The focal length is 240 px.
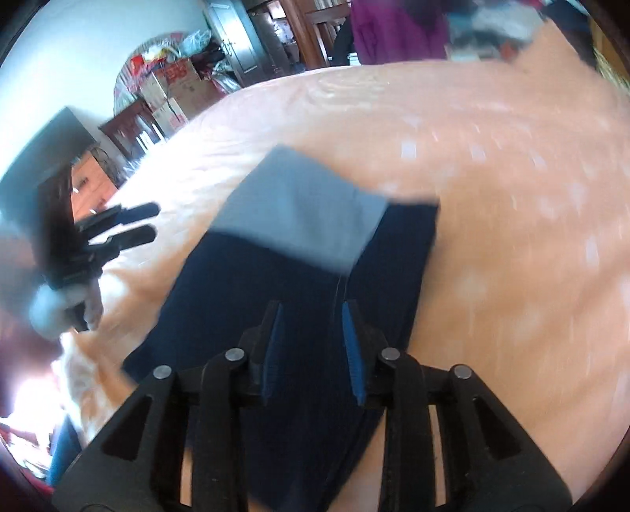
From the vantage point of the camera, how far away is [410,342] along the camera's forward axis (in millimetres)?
172

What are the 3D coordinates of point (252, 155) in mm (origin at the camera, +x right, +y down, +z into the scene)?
(-128, -217, 480)

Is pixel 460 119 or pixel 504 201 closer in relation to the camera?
pixel 504 201

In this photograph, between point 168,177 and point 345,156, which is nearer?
point 345,156

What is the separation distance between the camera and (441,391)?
0.206 feet

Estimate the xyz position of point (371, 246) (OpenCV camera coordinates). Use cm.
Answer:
(5.5, -1.0, 22.1)

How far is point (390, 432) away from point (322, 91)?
0.83 metres

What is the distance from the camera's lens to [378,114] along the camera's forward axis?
1.400ft

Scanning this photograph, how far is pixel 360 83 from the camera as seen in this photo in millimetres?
615

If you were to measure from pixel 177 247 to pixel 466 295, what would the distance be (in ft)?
1.33

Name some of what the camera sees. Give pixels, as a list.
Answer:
- dark navy garment [284,299]

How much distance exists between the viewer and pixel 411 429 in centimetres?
4.7

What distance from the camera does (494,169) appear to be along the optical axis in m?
0.25

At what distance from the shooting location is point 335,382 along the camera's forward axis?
0.16 m

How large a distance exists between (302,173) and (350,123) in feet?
0.70

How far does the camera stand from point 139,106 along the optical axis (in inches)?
46.10

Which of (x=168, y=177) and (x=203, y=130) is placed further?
(x=203, y=130)

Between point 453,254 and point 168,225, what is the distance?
0.47 meters
